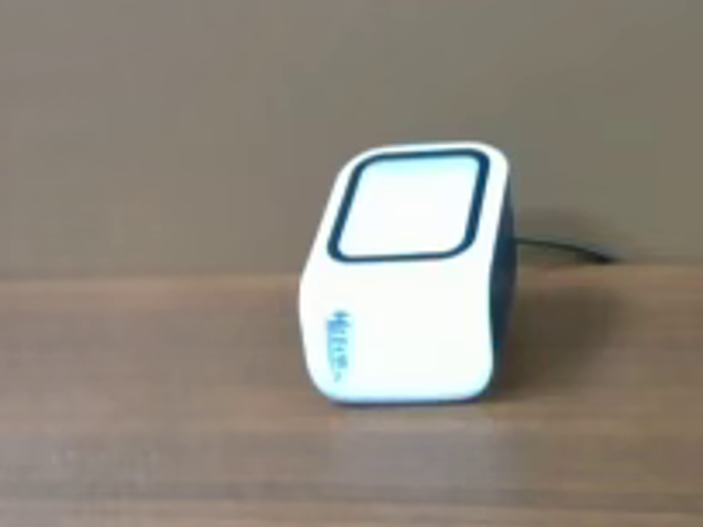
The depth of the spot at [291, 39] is 643 millimeters.
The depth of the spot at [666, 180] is 601 millimeters.
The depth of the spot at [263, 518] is 466 millimeters.
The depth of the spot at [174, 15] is 661 millimeters.
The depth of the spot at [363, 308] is 516 millimeters.
